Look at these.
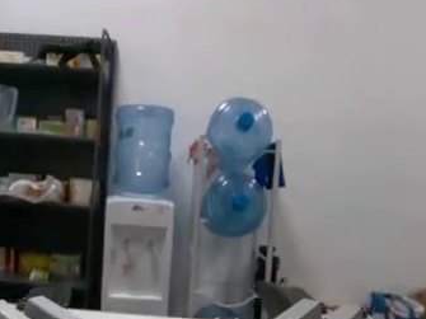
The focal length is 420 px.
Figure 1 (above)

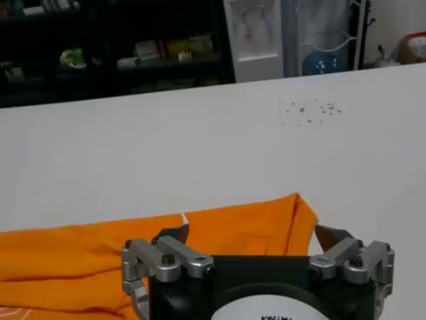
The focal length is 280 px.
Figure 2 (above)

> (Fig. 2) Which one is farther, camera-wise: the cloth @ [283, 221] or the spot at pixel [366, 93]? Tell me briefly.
The spot at pixel [366, 93], by depth.
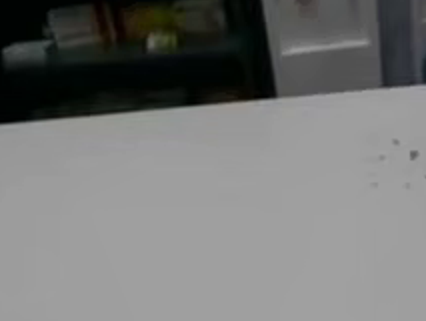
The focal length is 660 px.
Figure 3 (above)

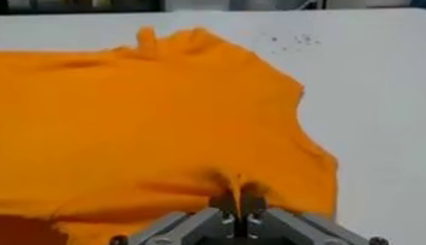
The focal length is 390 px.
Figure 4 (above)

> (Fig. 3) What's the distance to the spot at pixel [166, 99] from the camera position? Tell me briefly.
It's 2.21 m away.
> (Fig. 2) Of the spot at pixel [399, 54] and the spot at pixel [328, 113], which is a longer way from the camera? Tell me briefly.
The spot at pixel [399, 54] is the more distant one.
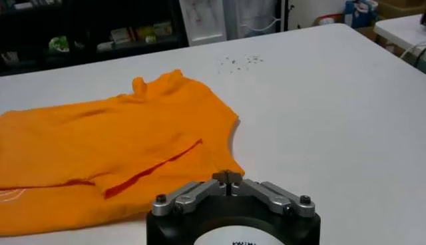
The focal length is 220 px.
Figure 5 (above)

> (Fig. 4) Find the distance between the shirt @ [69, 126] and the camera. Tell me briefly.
0.43 m from the camera.
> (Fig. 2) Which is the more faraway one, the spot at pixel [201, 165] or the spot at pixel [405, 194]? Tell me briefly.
the spot at pixel [201, 165]
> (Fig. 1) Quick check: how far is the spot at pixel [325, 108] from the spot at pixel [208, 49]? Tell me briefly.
0.67 m or so.
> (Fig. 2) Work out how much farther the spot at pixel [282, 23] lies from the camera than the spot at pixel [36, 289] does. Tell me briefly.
My estimate is 1.33 m.
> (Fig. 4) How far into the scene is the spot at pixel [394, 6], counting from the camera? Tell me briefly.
2.23 m or so.
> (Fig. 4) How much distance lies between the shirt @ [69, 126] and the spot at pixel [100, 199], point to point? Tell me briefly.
Just about 0.15 m.
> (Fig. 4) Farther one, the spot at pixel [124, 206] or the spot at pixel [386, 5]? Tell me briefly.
The spot at pixel [386, 5], it's more distant.
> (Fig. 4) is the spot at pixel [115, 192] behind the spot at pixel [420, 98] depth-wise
Nope
